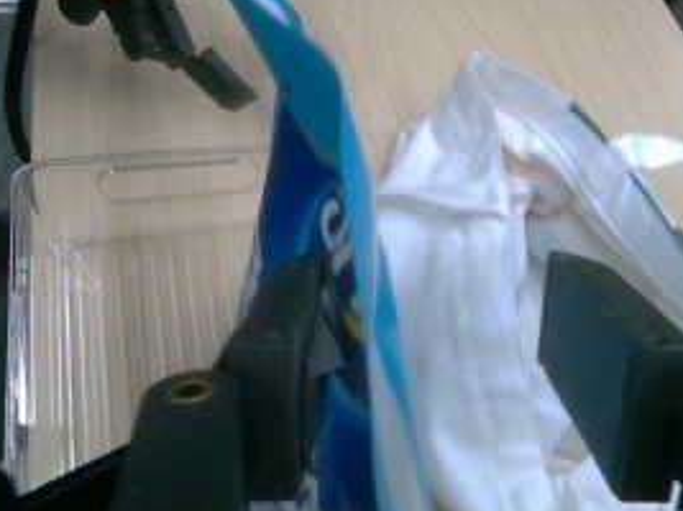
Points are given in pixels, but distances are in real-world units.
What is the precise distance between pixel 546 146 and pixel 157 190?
0.845 feet

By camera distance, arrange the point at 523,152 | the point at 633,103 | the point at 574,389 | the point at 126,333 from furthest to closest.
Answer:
1. the point at 633,103
2. the point at 523,152
3. the point at 126,333
4. the point at 574,389

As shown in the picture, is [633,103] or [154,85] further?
[633,103]

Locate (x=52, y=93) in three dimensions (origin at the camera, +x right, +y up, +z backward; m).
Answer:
(-0.198, 0.112, -0.399)

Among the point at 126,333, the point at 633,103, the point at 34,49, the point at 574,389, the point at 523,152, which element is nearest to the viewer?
the point at 574,389

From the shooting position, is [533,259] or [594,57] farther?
[594,57]

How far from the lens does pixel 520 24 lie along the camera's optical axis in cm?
51.2

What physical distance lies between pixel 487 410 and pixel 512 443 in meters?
0.022

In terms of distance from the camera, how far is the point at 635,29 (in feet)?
1.744

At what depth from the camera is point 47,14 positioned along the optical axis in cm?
43.0

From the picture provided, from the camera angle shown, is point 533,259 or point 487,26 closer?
point 533,259

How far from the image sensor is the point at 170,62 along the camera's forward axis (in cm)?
32.0

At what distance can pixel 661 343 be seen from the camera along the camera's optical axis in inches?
2.67

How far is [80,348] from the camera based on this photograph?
32.5 centimetres

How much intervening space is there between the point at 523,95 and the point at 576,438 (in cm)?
21.6

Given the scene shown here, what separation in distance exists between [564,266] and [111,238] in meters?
0.320

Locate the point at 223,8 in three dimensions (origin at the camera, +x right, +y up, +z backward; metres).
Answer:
(-0.094, 0.201, -0.460)

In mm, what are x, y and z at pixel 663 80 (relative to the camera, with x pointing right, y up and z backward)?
(307, 167, -504)

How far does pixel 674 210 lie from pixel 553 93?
0.174 metres

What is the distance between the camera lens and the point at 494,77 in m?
0.360

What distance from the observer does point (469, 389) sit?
0.272 meters

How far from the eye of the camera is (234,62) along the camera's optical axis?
1.434 ft

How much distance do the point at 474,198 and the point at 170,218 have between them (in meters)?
0.194
